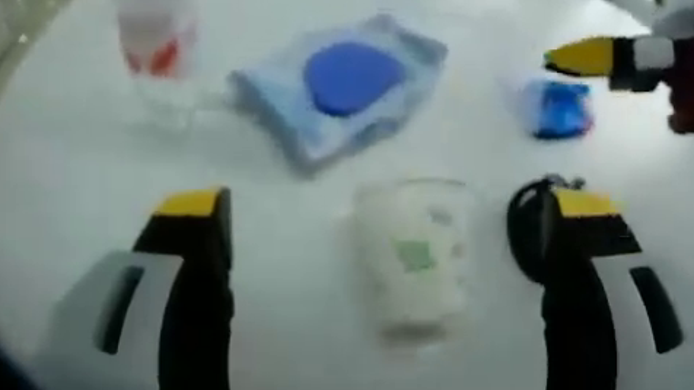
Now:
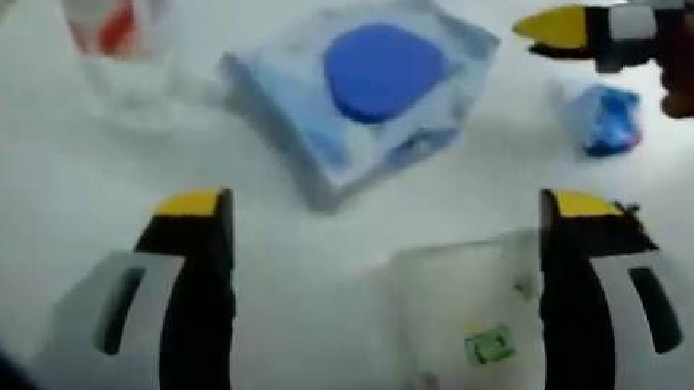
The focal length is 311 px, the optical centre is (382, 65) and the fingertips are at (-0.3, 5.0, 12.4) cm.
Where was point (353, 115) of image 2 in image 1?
[327, 111]
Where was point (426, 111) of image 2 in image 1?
[384, 105]
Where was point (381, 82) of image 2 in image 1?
[349, 86]
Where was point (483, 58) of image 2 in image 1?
[433, 65]
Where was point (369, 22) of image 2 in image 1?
[341, 41]
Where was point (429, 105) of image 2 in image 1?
[386, 101]
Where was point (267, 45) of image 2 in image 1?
[261, 62]
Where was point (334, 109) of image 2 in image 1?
[313, 107]
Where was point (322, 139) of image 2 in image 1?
[304, 128]
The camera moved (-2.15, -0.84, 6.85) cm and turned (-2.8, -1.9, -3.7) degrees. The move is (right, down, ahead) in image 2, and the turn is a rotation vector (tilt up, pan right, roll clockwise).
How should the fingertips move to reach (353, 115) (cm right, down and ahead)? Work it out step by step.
Same point in image 1: (327, 111)
Lens distortion: small
Corrected for the turn = (327, 111) rotated by (2.8, 1.9, 3.7) degrees = (336, 92)
Disparity in y = 92 - 115 = -23 px
Pixels from centre = 92 - 65 = 27 px
Depth = (focal length * move down - pixels from centre * move ahead) / disparity = (311 * (-0.84) - 27 * 6.85) / (-23) = (-261.24 - 184.95) / (-23) = -446.19 / (-23) = 19.4 cm
Right of the camera = (x - centre x) * depth / focal length = (353 - 382) * 19.4 / 311 = -1.8 cm
Down from the camera = (y - centre y) * depth / focal length = (115 - 65) * 19.4 / 311 = 3.1 cm
Offset = (right, down, depth) - fingertips = (-1.8, 3.1, 19.4) - (-0.3, 5.0, 12.4) = (-1.5, -1.9, 7.0) cm
Between the fingers? no
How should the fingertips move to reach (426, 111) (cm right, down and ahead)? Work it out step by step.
Same point in image 1: (384, 105)
Lens distortion: small
Corrected for the turn = (384, 105) rotated by (2.8, 1.9, 3.7) degrees = (392, 90)
Disparity in x = 392 - 426 = -34 px
Pixels from centre = 392 - 382 = 10 px
Depth = (focal length * move right - pixels from centre * move ahead) / disparity = (311 * (-2.15) - 10 * 6.85) / (-34) = (-668.65 - 68.5) / (-34) = -737.15 / (-34) = 21.7 cm
Right of the camera = (x - centre x) * depth / focal length = (426 - 382) * 21.7 / 311 = 3.1 cm
Down from the camera = (y - centre y) * depth / focal length = (111 - 65) * 21.7 / 311 = 3.2 cm
Offset = (right, down, depth) - fingertips = (3.1, 3.2, 21.7) - (-0.3, 5.0, 12.4) = (3.4, -1.8, 9.3) cm
Between the fingers? no
